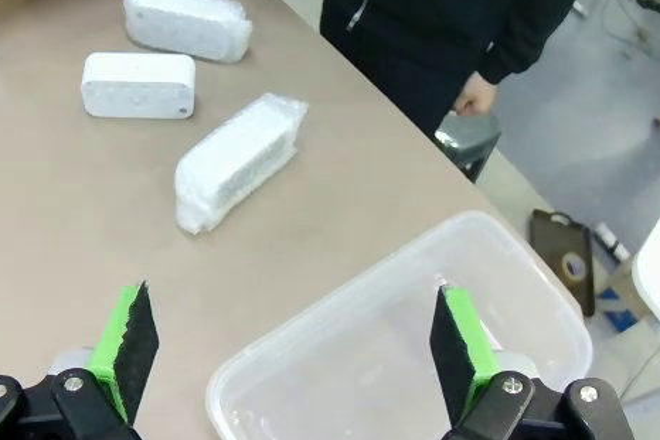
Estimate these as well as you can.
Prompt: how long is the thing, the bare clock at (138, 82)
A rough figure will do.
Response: approximately 13cm

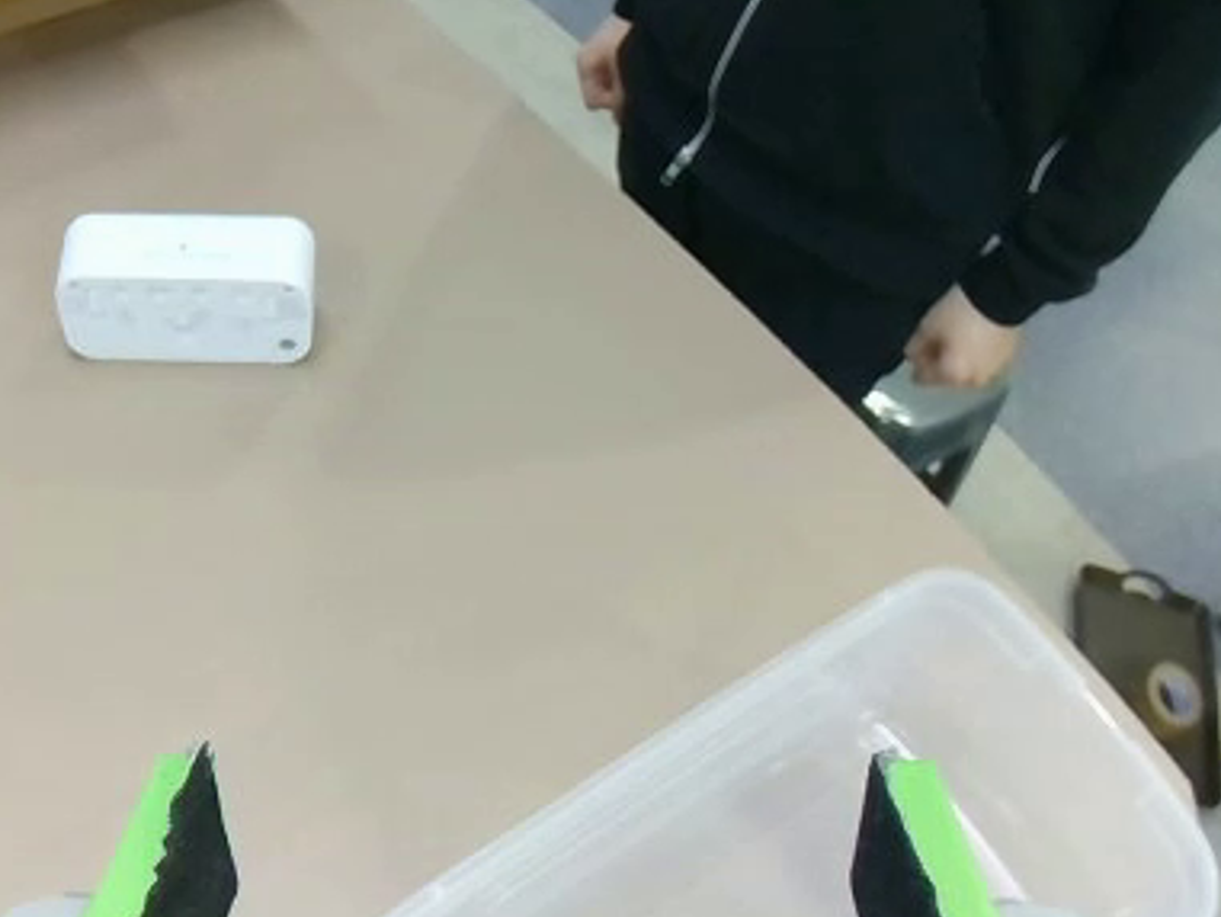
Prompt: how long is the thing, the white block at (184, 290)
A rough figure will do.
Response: approximately 14cm

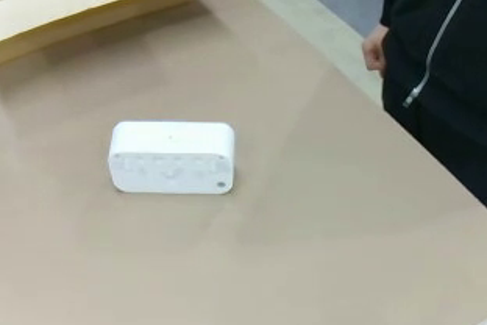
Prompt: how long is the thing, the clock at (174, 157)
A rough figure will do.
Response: approximately 14cm

